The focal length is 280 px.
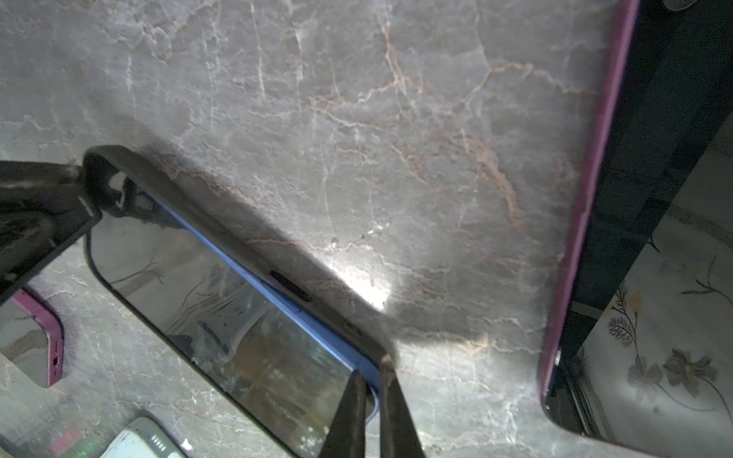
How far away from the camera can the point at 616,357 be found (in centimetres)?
8.2

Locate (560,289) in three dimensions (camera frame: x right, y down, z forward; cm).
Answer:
(5.8, 1.7, 8.3)

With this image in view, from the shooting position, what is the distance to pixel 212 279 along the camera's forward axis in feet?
0.42

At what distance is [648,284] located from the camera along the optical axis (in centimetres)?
7.2

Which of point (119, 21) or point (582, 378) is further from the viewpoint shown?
point (119, 21)

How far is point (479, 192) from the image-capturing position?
0.08 metres

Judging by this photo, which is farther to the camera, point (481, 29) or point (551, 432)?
point (551, 432)

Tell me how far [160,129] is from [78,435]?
27.3cm

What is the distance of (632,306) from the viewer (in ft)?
0.25

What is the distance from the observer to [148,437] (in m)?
0.18

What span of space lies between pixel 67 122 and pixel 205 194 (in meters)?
0.08

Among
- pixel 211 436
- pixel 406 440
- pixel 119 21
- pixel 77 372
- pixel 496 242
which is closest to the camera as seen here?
pixel 406 440

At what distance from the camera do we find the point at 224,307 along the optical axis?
12.8 centimetres

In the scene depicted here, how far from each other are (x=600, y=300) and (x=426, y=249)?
0.05m

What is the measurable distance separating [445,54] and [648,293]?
0.08m

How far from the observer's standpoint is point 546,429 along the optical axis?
0.10 m

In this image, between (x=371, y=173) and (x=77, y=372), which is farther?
(x=77, y=372)

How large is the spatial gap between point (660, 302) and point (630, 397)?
0.03m

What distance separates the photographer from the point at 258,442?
0.513ft

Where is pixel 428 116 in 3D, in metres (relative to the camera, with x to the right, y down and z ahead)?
(0.018, -0.031, 0.081)

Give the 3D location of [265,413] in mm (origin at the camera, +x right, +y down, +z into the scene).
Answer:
(-47, 81, 132)

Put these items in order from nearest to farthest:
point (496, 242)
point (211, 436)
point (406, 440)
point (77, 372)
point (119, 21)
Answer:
point (406, 440) → point (496, 242) → point (119, 21) → point (211, 436) → point (77, 372)

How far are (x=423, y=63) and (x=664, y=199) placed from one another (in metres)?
0.07
